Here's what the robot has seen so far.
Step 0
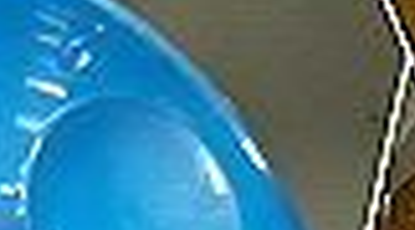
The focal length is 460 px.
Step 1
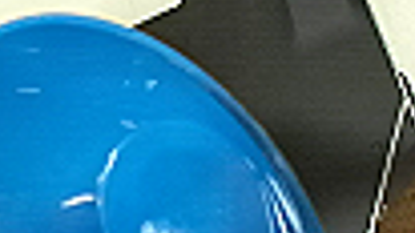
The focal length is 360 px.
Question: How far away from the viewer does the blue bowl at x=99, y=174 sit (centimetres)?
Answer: 20cm

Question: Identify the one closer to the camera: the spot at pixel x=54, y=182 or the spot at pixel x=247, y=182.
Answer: the spot at pixel x=247, y=182

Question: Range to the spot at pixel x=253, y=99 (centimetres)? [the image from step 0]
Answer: 43cm

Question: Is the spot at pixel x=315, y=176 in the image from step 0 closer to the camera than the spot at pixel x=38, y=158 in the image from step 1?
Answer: nope

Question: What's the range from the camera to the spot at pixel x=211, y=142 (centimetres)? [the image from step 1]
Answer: 17cm

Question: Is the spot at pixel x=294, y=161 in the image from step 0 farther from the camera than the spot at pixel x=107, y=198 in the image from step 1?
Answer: yep

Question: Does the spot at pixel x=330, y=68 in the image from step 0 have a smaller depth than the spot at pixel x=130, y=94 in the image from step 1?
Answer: nope

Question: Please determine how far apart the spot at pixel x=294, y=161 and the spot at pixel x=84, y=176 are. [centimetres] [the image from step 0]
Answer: 26cm

